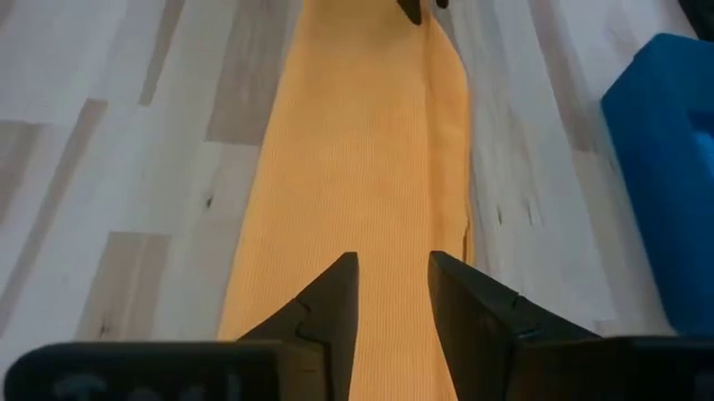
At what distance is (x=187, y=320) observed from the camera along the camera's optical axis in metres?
0.209

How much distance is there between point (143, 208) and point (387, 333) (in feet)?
0.579

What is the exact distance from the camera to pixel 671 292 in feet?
0.874

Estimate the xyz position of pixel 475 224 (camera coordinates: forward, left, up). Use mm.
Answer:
(271, -88, -16)

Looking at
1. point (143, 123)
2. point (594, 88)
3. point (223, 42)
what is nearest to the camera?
point (143, 123)

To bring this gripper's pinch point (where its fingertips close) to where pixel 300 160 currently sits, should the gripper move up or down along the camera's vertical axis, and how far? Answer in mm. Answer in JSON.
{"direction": "up", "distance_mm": 50}

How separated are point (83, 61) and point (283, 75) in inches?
5.93

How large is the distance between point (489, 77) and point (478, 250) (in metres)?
0.178

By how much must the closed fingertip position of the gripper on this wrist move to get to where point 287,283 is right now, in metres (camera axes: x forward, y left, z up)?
(0.119, 0.056, -0.033)

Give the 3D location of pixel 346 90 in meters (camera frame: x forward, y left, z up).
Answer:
(0.304, 0.011, 0.095)

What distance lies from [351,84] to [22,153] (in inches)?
9.35

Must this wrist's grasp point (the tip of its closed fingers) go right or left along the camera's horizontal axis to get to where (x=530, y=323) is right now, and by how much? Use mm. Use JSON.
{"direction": "right", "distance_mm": 19}

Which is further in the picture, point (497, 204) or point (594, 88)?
point (594, 88)

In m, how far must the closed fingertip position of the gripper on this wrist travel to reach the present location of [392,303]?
0.134

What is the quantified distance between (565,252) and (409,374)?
15.4 cm

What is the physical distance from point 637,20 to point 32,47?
61.2 cm

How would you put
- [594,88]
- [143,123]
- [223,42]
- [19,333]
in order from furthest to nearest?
[594,88] > [223,42] > [143,123] > [19,333]

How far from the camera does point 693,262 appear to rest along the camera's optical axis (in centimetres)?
25.4

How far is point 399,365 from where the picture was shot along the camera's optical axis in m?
0.219

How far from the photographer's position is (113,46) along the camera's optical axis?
0.930 feet

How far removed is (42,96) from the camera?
25.5cm

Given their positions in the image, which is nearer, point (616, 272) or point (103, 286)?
point (103, 286)

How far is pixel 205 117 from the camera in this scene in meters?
0.270

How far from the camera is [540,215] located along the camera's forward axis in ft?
0.935

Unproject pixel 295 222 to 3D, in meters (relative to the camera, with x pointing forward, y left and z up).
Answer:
(0.247, 0.044, -0.013)

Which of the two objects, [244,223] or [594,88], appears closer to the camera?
[244,223]

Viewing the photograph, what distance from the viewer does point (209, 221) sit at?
237mm
